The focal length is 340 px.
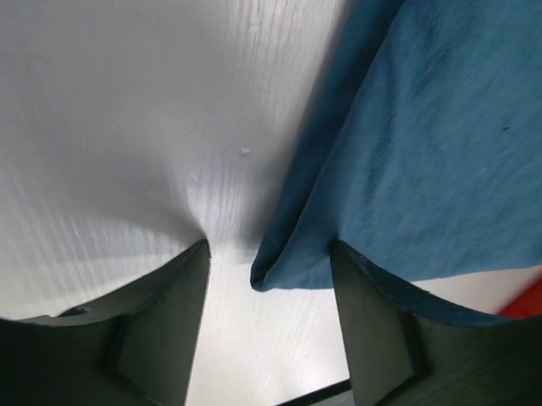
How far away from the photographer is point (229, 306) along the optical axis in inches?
7.06

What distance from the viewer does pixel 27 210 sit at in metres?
0.104

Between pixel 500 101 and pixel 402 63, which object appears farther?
pixel 500 101

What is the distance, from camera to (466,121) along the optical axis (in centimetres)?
13.4

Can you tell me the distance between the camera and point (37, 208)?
0.105 meters

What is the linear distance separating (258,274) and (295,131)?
0.072 meters

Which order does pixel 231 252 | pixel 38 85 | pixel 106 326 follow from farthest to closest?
pixel 231 252 > pixel 38 85 > pixel 106 326

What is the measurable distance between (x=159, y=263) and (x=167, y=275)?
41 millimetres

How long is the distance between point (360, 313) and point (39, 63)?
107mm

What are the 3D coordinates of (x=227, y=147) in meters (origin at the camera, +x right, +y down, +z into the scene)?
(-0.015, -0.019, 0.116)

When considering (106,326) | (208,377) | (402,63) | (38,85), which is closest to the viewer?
(106,326)

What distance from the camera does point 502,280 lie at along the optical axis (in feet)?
1.075

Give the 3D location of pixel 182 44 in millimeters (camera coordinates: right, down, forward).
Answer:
(-24, -42, 91)

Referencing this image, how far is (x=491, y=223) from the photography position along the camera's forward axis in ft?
0.623

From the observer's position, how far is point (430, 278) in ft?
0.679

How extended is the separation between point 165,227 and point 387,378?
0.296 ft

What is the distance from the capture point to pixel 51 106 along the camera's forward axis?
8.9 centimetres

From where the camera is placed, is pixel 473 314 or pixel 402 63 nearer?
pixel 473 314

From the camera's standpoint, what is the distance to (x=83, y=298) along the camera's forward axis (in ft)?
0.446

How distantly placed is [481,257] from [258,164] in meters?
0.169

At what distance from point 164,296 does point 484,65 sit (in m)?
0.131

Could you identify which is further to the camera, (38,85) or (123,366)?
(38,85)

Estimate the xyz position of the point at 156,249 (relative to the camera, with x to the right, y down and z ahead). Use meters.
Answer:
(-0.046, 0.019, 0.134)
